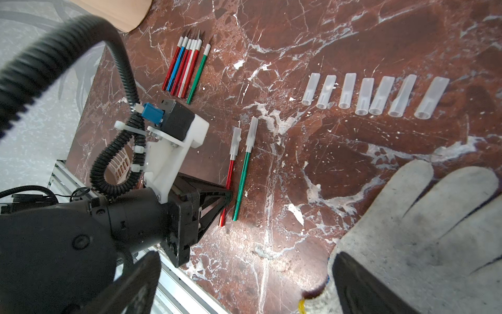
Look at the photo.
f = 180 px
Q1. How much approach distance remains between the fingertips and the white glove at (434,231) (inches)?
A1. Looks like 2.2 inches.

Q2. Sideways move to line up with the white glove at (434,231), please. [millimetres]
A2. Something like 173 millimetres to the right.

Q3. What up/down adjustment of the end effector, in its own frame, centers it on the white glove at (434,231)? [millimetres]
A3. It's 40 millimetres down in the gripper's frame.

